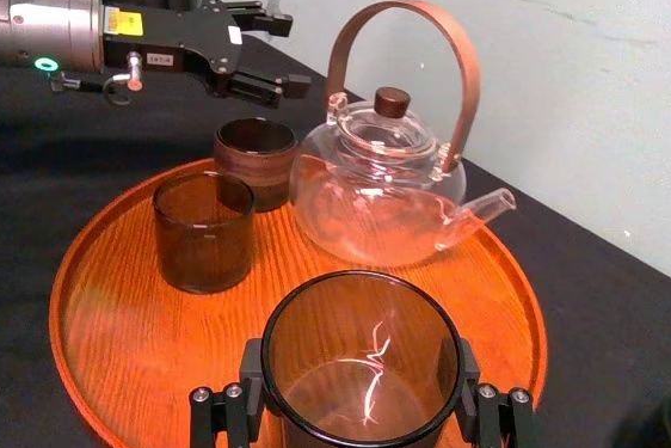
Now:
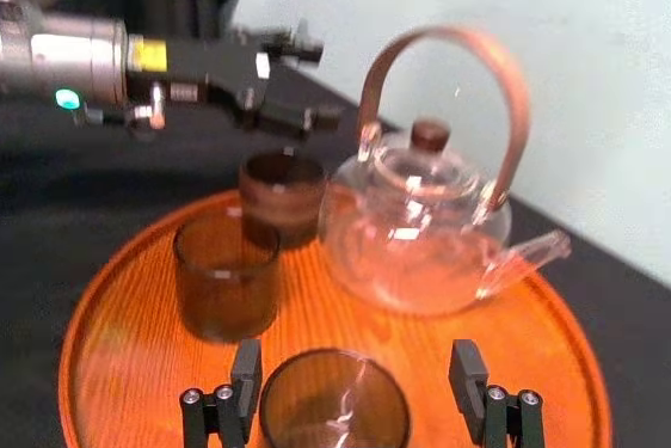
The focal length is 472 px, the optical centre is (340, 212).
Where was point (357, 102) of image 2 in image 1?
[325, 72]
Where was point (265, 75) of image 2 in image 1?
[238, 44]
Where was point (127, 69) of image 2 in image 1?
[104, 34]
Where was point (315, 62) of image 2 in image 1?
[285, 37]
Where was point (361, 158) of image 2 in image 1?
[328, 123]
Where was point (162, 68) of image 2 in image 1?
[139, 34]
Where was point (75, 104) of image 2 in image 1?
[54, 67]
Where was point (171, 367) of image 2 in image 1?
[153, 314]
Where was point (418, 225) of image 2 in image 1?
[382, 185]
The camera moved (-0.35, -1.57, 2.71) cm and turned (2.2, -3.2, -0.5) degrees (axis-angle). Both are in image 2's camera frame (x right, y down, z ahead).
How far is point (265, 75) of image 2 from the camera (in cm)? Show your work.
Same point in image 1: (238, 44)
Lens distortion: small
Without the rotation = (238, 44) rotated by (-2.2, 3.2, 0.5) degrees = (268, 65)
Disparity in y = 65 - 75 = -10 px
Pixels from centre = 65 - 212 = -147 px
Depth = (focal length * move down - pixels from centre * move ahead) / disparity = (472 * (-1.57) - (-147) * 2.71) / (-10) = (-741.04 - (-398.37)) / (-10) = -342.67 / (-10) = 34.3 cm
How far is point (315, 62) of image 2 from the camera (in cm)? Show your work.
Same point in image 1: (285, 37)
Lens distortion: small
Without the rotation = (285, 37) rotated by (-2.2, 3.2, 0.5) degrees = (314, 58)
Disparity in y = 58 - 62 = -4 px, too small to triangulate
Depth by eye: about 40.3 cm
